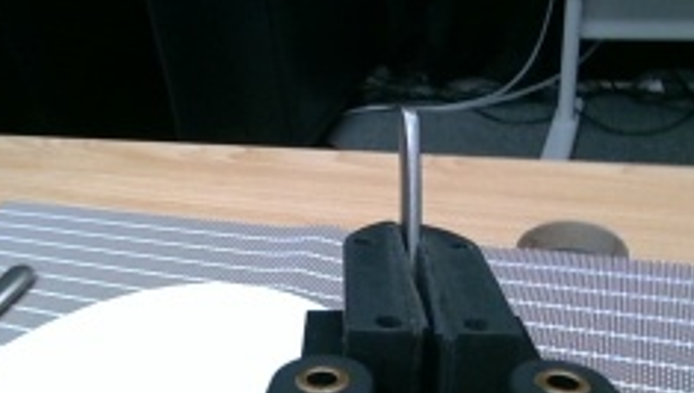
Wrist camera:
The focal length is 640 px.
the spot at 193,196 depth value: 39.4 centimetres.
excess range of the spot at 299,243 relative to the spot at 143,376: 7.5 centimetres.
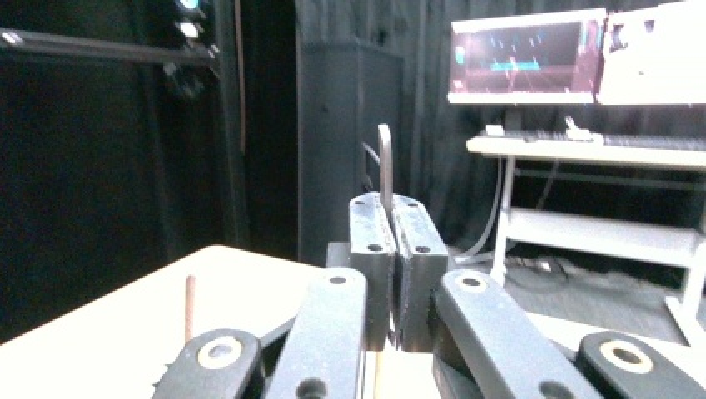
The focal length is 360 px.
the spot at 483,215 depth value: 199.4 centimetres.
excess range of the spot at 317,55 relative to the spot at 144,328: 108.3 centimetres.
